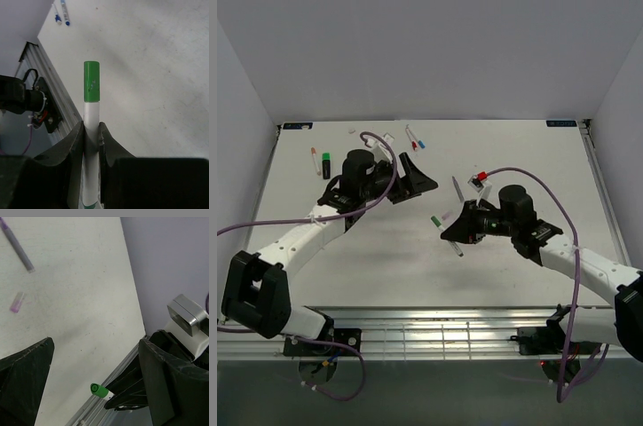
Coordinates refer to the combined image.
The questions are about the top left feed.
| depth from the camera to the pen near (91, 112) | 129 millimeters |
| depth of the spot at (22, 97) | 432 millimeters |
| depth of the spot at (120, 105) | 332 millimeters |
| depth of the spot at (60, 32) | 533 millimeters |
